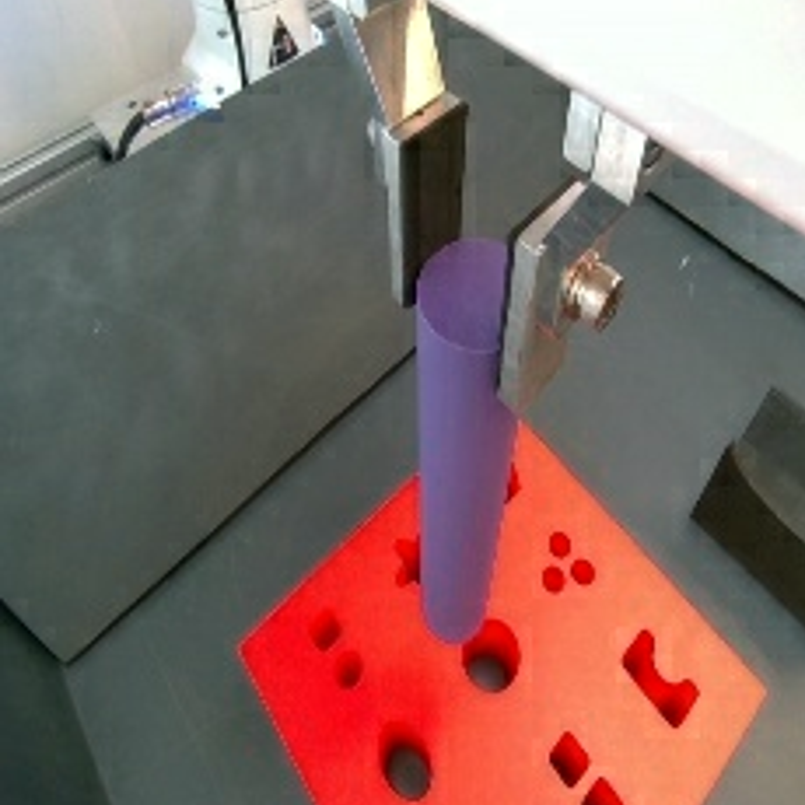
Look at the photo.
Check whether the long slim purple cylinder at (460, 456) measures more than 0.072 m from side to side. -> No
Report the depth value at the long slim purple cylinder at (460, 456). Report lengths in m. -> 0.171 m
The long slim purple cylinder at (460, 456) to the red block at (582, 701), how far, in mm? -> 205 mm
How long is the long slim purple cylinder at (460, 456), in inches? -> 5.7 in
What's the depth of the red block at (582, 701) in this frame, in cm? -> 32.3 cm
